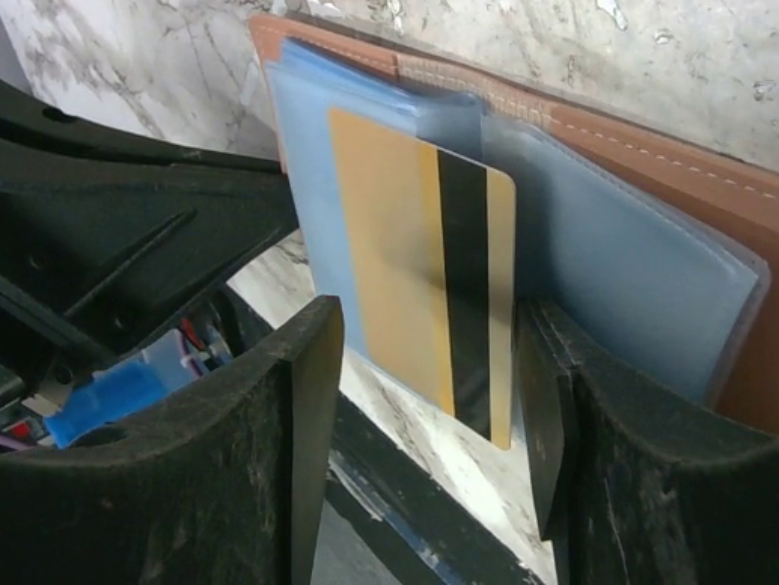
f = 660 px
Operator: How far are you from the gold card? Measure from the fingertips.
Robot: 2.5 cm
